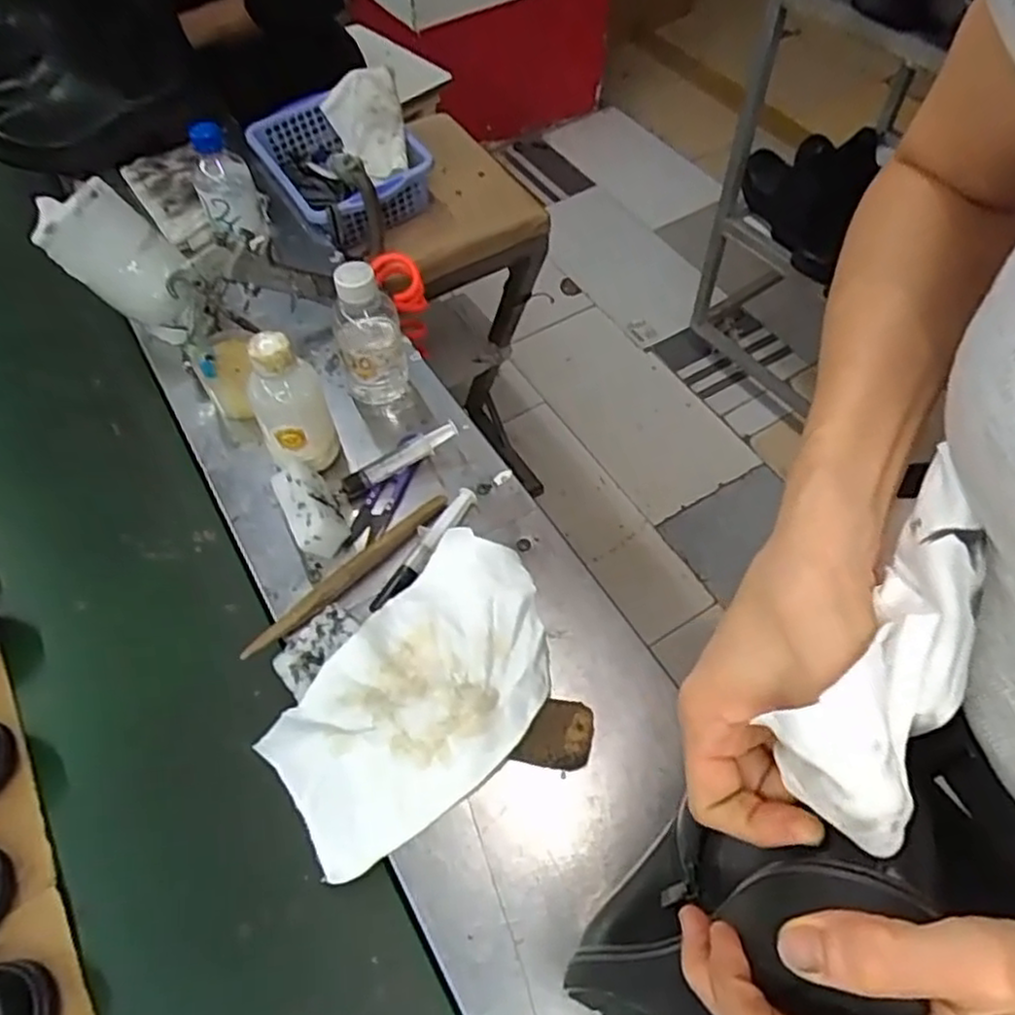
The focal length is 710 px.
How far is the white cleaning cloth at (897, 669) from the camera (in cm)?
24.9
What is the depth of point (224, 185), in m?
0.723
